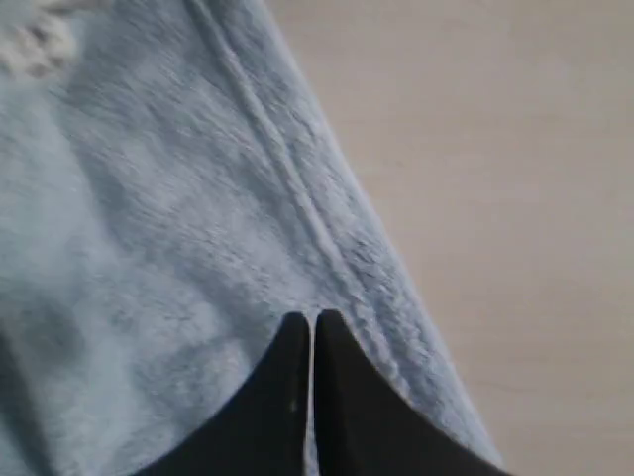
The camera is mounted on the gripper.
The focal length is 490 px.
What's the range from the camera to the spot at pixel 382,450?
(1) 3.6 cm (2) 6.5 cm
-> 2
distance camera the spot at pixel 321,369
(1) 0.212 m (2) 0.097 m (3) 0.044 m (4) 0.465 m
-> 2
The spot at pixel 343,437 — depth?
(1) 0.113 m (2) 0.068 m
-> 2
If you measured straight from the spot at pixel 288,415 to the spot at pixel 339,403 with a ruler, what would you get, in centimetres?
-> 0.9 cm.
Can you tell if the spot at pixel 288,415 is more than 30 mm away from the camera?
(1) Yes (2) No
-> 1
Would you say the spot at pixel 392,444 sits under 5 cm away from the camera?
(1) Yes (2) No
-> 2
